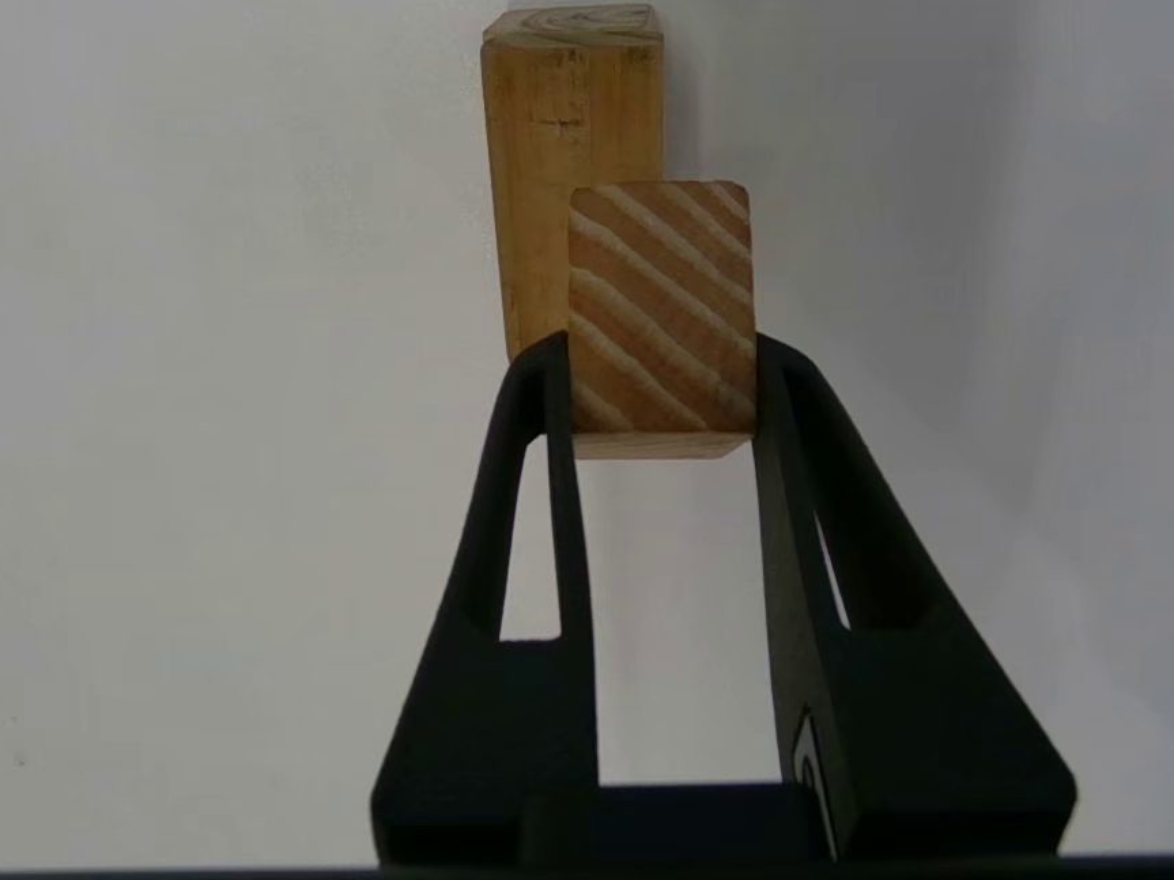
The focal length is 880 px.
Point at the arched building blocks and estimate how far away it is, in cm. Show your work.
Pixel: (551, 174)
Opposite edges: (491, 186), (662, 172)
Span in the image = √((662 - 491)² + (186 - 172)²) = 172 px
Real span ≈ 3.0 cm
Distance from the camera = focal length · real span / span in the image = 880 · 3.0 / 172 = 15.3 cm
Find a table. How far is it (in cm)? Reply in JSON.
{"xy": [60, 377], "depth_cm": 23.4}
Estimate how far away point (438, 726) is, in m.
0.072
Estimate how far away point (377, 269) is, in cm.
21.0
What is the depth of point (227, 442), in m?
0.242
